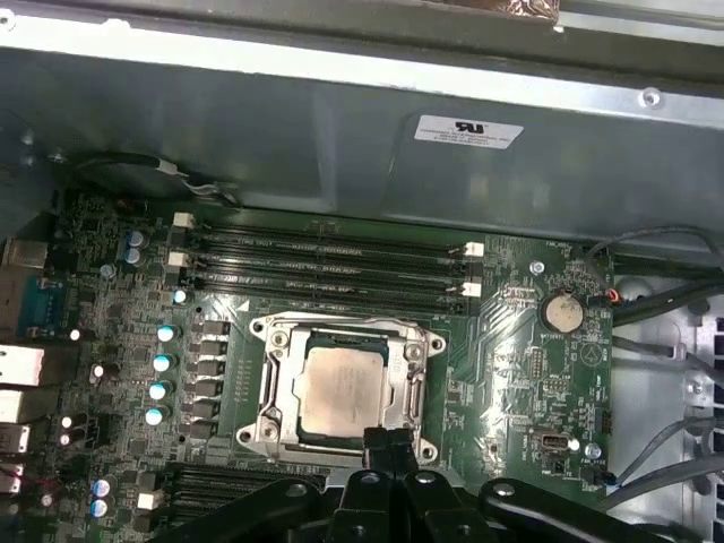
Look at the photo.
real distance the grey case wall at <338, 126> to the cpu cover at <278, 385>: 13.8 cm
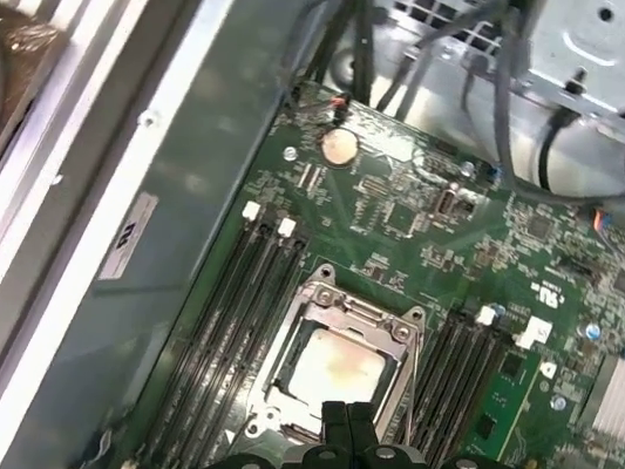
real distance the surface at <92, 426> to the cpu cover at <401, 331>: 15.8 cm
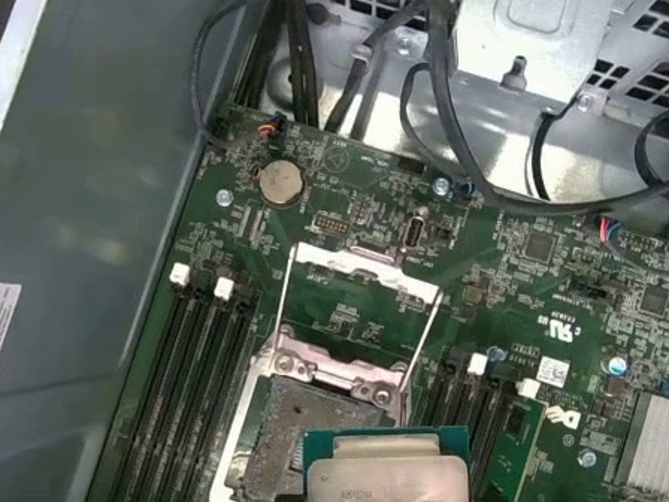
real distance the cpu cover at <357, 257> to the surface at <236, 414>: 9.0 cm
